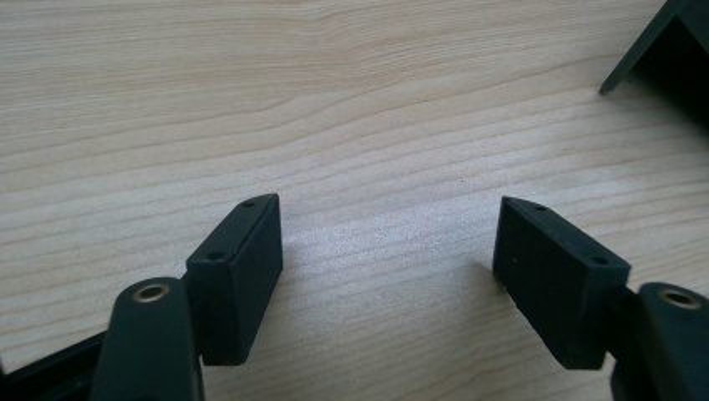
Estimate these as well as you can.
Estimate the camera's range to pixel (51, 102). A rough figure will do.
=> 5 inches.
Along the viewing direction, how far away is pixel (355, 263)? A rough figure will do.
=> 4 inches.
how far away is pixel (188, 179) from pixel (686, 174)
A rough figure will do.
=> 7 inches.
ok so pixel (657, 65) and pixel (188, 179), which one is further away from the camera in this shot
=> Pixel (657, 65).
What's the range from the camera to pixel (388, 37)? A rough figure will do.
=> 6 inches.
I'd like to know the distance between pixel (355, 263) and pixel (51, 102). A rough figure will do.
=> 5 inches.
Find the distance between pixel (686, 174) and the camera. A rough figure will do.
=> 5 inches.
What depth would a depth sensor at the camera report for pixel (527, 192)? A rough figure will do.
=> 5 inches.
